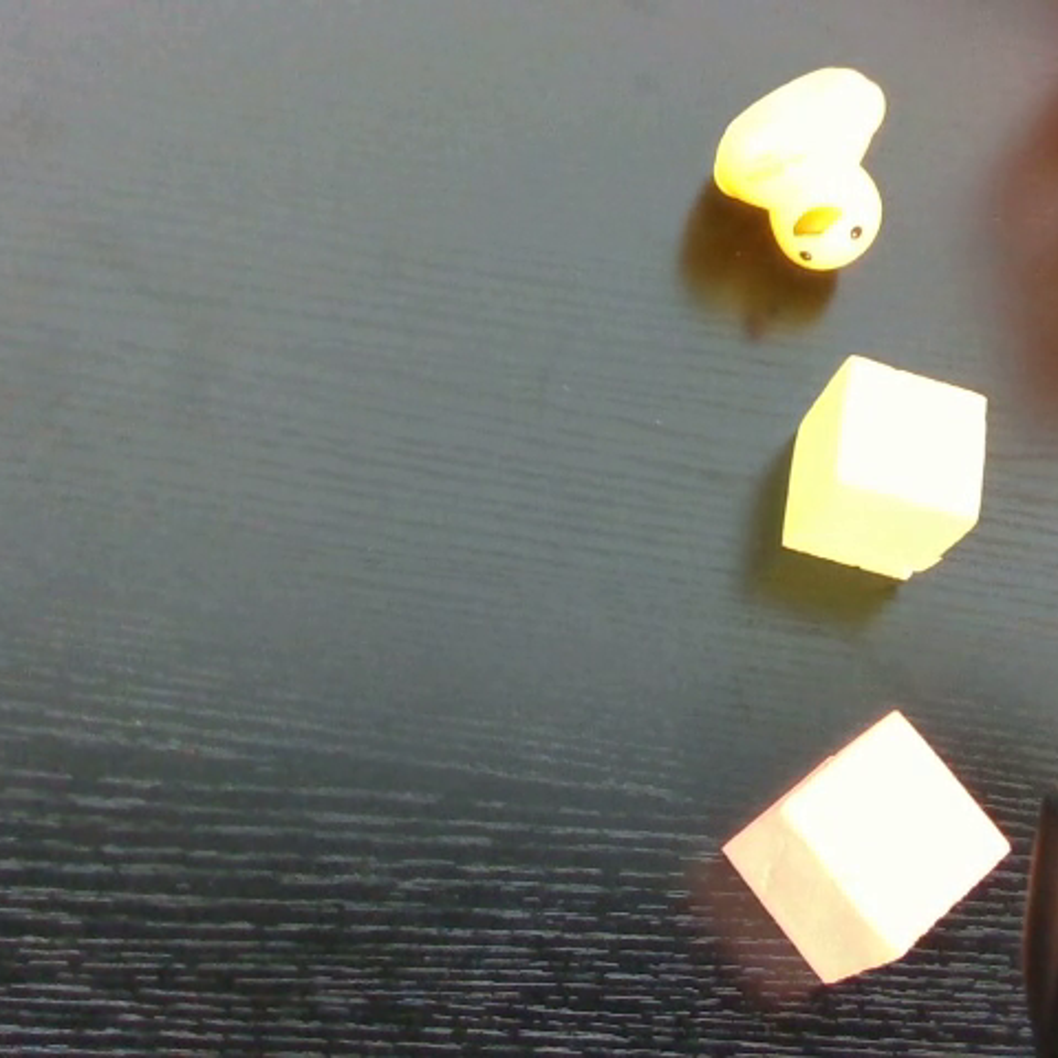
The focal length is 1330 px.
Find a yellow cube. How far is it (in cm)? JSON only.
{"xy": [891, 441], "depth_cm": 32.0}
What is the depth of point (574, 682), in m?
0.31
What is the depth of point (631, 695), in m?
0.31
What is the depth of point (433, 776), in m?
0.29
